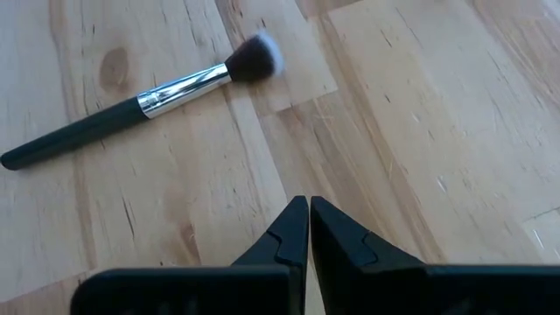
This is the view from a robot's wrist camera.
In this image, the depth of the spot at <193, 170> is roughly 132 millimeters.
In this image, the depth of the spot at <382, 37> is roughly 151 millimeters.
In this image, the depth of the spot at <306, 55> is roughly 150 millimeters.
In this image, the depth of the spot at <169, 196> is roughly 129 millimeters.
